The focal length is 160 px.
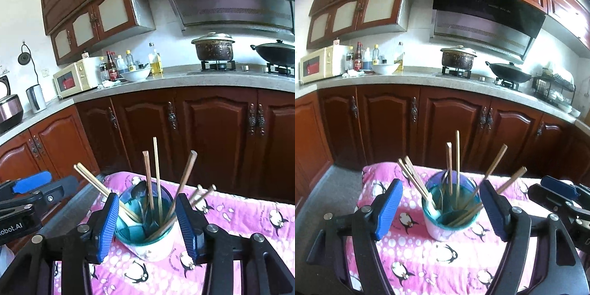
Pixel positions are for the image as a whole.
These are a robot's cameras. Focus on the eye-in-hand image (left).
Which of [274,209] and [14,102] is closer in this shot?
[274,209]

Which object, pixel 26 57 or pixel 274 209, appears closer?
pixel 274 209

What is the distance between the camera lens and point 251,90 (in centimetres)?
53.7

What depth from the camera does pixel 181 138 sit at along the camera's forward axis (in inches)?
33.39

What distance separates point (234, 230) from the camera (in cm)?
28.6

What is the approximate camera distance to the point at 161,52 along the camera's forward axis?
115.7cm

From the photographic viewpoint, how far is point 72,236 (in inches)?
2.83

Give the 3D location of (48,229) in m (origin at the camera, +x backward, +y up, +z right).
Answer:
(-0.957, -0.626, -0.774)

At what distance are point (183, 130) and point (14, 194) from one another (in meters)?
0.77

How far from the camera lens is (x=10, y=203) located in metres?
0.09

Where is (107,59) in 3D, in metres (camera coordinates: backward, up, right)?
(-1.120, 0.709, -0.311)

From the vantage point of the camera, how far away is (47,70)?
1320 mm

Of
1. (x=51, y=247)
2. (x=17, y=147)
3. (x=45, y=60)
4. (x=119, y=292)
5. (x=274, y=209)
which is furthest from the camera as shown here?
(x=45, y=60)

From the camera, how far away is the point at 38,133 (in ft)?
2.94

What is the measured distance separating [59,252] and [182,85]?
0.73m

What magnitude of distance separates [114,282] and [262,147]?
2.559 feet

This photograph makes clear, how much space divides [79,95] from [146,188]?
3.555 ft

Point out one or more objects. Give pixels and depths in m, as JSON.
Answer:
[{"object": "cup", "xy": [152, 243], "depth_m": 0.218}, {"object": "metal spoon", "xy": [139, 191], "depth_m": 0.298}]
